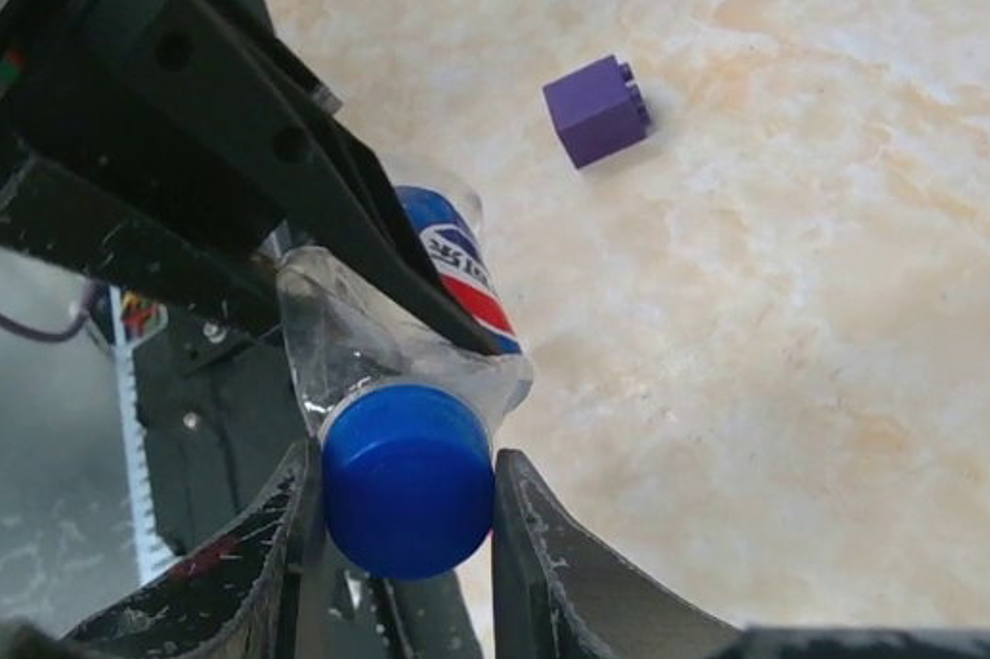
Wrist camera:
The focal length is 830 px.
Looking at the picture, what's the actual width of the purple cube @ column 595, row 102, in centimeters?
4 cm.
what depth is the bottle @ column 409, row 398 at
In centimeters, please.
14 cm.
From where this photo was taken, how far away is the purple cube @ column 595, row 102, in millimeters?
392 mm.
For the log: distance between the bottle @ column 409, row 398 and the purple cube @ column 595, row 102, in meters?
0.29 m.
